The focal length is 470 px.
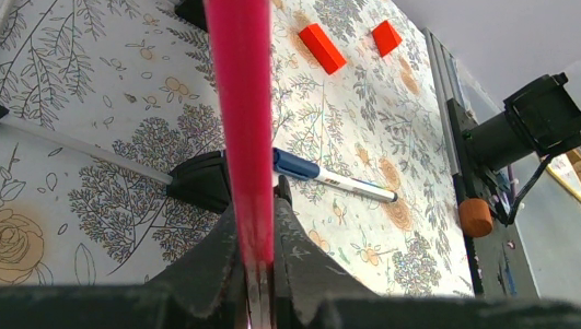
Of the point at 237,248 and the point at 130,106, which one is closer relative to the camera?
the point at 237,248

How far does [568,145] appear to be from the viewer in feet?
1.794

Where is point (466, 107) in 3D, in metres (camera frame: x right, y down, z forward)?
(0.275, -0.090, 0.748)

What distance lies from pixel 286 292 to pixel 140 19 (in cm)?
26.1

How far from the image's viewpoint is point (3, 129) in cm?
19.1

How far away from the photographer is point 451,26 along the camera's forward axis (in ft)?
2.745

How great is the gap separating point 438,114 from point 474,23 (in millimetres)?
296

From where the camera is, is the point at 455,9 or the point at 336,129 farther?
the point at 455,9

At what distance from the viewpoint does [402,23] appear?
0.745 metres

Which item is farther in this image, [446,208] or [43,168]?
[446,208]

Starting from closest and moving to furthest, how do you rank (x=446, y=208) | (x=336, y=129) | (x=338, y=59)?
1. (x=336, y=129)
2. (x=338, y=59)
3. (x=446, y=208)

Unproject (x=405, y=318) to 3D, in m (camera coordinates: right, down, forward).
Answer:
(0.008, 0.011, 0.033)

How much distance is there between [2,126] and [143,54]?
0.105 m

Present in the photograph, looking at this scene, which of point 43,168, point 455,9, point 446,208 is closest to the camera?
point 43,168

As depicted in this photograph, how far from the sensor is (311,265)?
0.092 metres

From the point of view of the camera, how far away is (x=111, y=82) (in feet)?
0.812

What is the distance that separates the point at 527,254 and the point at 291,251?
0.588 meters

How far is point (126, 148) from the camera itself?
233 millimetres

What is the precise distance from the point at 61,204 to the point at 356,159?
258mm

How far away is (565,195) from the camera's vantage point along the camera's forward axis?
953mm

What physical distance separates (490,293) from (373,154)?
0.573 feet

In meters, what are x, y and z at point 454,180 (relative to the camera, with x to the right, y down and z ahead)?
(0.187, 0.018, 0.548)

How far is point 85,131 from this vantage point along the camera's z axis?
8.69 inches
